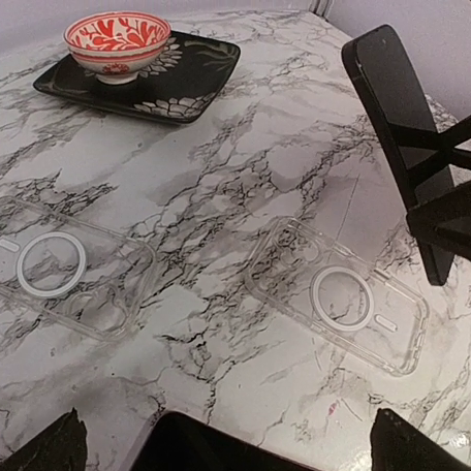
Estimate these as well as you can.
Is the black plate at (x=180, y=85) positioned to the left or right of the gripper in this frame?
left

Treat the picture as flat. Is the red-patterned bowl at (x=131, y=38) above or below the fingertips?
above

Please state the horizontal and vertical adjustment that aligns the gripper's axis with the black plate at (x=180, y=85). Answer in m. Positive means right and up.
(-0.051, 0.111)

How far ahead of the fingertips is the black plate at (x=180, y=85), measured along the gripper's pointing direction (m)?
0.340

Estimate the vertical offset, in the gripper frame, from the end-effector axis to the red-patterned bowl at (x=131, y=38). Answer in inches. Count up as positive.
6.9

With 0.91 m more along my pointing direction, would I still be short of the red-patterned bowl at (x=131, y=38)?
no

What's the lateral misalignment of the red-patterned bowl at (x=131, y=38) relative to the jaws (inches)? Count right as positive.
-4.4

